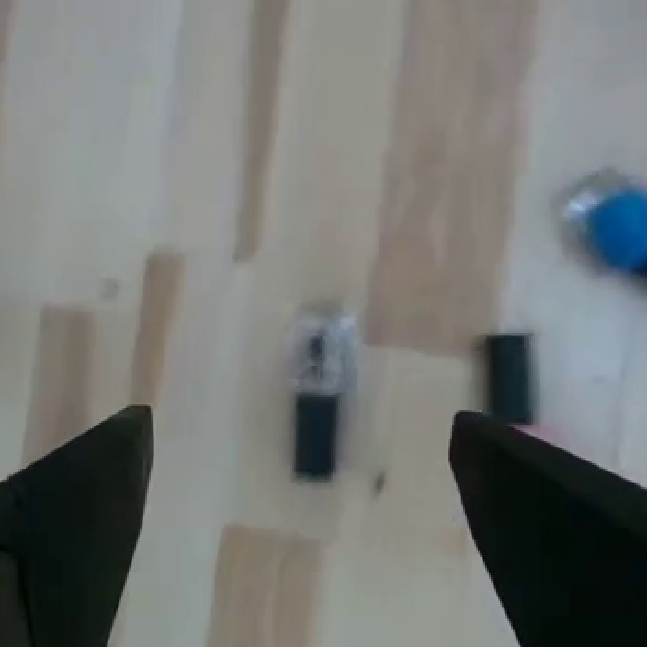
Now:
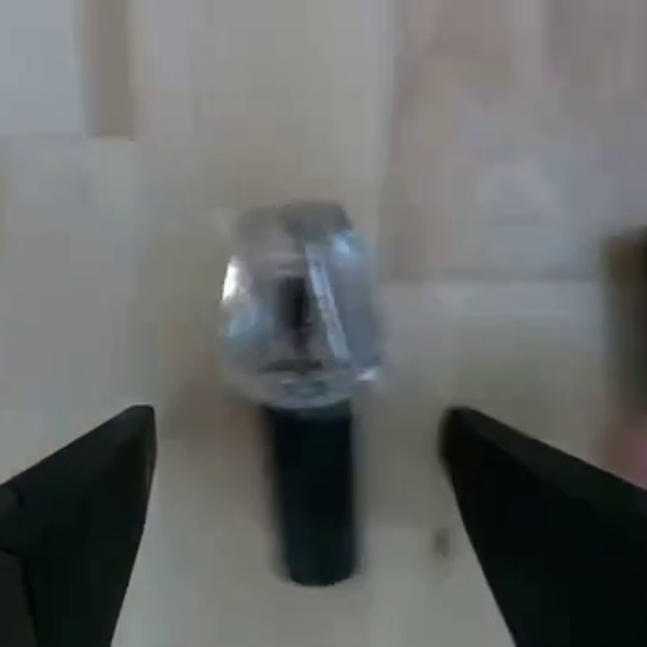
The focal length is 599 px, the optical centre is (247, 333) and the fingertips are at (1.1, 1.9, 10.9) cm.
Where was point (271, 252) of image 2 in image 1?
[308, 324]
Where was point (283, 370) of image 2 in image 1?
[306, 376]
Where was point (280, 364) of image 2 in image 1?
[305, 373]
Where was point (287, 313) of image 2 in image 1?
[312, 350]
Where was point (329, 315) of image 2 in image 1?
[332, 352]
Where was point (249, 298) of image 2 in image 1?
[296, 343]
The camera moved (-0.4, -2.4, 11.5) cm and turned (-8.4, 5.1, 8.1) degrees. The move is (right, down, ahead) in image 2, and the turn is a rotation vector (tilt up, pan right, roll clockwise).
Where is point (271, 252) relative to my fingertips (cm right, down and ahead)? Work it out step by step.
Match in image 1: (308, 324)
Lens distortion: small
Without the rotation = (308, 324) rotated by (8.4, -5.1, -8.1) degrees = (247, 231)
Disparity in x = 247 - 271 = -24 px
Pixels from centre = 247 - 247 = 0 px
Depth = (focal length · move right - pixels from centre · move ahead) / disparity = (599 · (-0.4) - 0 · 11.5) / (-24) = (-239.6 - 0) / (-24) = -239.6 / (-24) = 10.0 cm
Right of the camera = (x - centre x) · depth / focal length = (271 - 247) · 10.0 / 599 = 0.4 cm
Down from the camera = (y - centre y) · depth / focal length = (252 - 333) · 10.0 / 599 = -1.4 cm
Offset = (right, down, depth) - fingertips = (0.4, -1.4, 10.0) - (1.1, 1.9, 10.9) = (-0.7, -3.3, -0.9) cm
Between the fingers? no
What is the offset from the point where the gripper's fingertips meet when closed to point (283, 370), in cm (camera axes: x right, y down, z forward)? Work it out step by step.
Match in image 1: (306, 376)
Lens distortion: small
Without the rotation = (306, 376) rotated by (8.4, -5.1, -8.1) degrees = (252, 283)
Disparity in y = 283 - 370 = -87 px
Pixels from centre = 283 - 333 = -50 px
Depth = (focal length · move down - pixels from centre · move ahead) / disparity = (599 · (-2.4) - (-50) · 11.5) / (-87) = (-1437.6 - (-575)) / (-87) = -862.6 / (-87) = 9.9 cm
Right of the camera = (x - centre x) · depth / focal length = (283 - 247) · 9.9 / 599 = 0.6 cm
Down from the camera = (y - centre y) · depth / focal length = (370 - 333) · 9.9 / 599 = 0.6 cm
Offset = (right, down, depth) - fingertips = (0.6, 0.6, 9.9) - (1.1, 1.9, 10.9) = (-0.5, -1.3, -1.0) cm
Between the fingers? maybe
